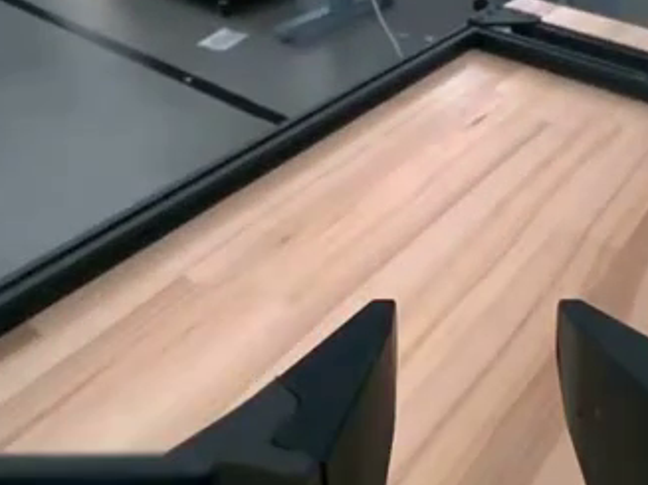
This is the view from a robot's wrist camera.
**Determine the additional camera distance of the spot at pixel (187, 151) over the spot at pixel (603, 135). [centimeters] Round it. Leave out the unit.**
159

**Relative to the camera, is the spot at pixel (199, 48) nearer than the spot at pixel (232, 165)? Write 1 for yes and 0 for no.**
0

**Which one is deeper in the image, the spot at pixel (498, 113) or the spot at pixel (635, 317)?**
spot at pixel (498, 113)

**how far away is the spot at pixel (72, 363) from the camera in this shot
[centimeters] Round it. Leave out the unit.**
37

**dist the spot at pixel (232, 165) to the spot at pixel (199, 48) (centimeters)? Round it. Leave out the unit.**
239

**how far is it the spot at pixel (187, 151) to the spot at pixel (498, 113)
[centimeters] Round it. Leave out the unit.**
167

